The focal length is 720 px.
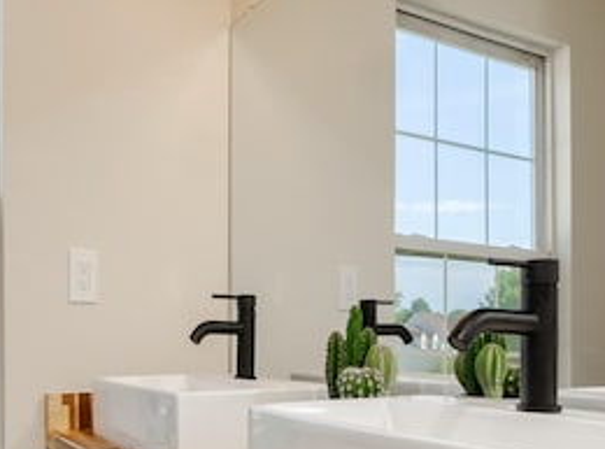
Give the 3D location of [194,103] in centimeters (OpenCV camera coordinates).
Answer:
(-29, -31, 194)

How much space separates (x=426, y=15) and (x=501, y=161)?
33 cm

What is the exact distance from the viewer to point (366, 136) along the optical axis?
1.54 metres

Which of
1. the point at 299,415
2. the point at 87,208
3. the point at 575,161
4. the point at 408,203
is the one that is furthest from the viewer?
the point at 87,208

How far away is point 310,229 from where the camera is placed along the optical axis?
1653 millimetres

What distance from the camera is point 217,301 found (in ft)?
6.20

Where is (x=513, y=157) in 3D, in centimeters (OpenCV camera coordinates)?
(34, -10, 125)

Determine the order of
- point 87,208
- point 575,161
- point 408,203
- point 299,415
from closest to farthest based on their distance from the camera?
point 299,415, point 575,161, point 408,203, point 87,208

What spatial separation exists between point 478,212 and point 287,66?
70 cm

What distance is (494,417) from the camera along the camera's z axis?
3.21 feet

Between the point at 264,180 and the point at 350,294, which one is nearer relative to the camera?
the point at 350,294

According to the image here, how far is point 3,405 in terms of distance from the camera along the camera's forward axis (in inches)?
61.0

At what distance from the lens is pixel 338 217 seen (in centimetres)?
159

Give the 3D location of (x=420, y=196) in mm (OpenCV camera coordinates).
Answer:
(215, -44, 1404)

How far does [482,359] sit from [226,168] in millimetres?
1011

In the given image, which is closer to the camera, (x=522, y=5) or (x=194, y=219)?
(x=522, y=5)

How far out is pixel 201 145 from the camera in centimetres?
193

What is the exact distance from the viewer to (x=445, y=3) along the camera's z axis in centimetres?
138

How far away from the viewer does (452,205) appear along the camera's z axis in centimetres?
134

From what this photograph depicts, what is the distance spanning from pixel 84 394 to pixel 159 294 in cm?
32

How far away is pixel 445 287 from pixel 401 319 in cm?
13

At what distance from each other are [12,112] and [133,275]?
18.3 inches

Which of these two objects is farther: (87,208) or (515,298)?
(87,208)
